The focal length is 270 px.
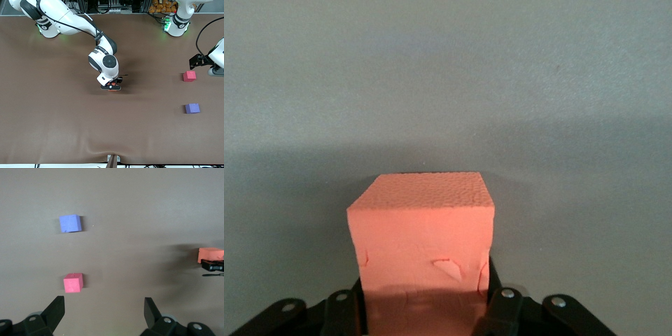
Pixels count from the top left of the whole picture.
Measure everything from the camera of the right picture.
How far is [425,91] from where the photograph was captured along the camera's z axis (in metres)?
0.155

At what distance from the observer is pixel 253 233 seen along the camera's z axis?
17.6 cm

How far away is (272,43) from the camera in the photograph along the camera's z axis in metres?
0.152

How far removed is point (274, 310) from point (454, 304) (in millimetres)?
72

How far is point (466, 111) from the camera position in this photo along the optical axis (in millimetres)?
157

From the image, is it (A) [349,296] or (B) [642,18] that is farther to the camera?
(B) [642,18]

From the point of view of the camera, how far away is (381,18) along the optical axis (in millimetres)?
148

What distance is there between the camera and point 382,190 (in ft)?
0.438

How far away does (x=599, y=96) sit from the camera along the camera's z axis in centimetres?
15.4

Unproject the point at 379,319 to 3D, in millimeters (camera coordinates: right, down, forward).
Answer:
(-32, 68, 122)

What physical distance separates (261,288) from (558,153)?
0.705 ft

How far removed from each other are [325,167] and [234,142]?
0.057m

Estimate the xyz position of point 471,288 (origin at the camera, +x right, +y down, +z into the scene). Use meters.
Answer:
(0.010, 0.053, 0.120)

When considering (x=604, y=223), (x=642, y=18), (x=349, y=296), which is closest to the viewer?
(x=349, y=296)

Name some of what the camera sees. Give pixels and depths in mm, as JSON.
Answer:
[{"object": "orange block", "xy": [422, 238], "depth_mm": 112}]

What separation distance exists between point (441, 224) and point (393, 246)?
23 mm

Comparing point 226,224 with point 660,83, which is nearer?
point 660,83

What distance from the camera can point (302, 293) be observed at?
0.183 meters
